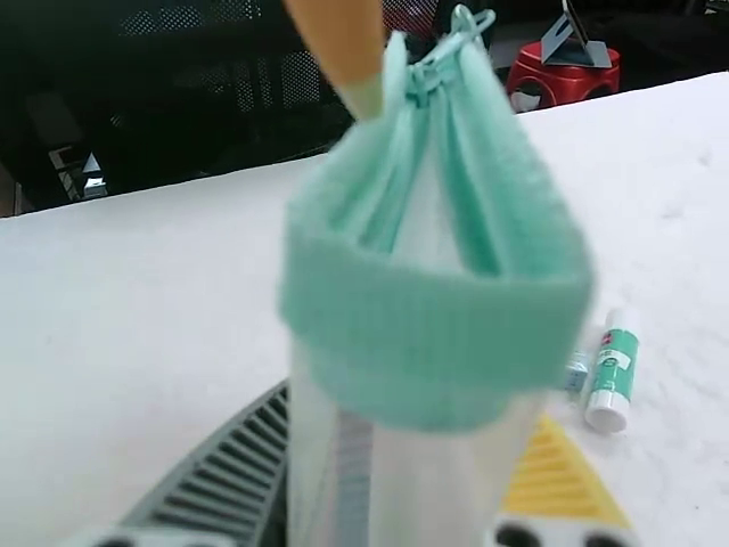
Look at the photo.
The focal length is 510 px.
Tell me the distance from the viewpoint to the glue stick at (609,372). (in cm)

27.1 centimetres

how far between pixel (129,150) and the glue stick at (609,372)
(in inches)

21.9 inches

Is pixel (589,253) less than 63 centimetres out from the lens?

Yes

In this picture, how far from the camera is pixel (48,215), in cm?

41.6 centimetres

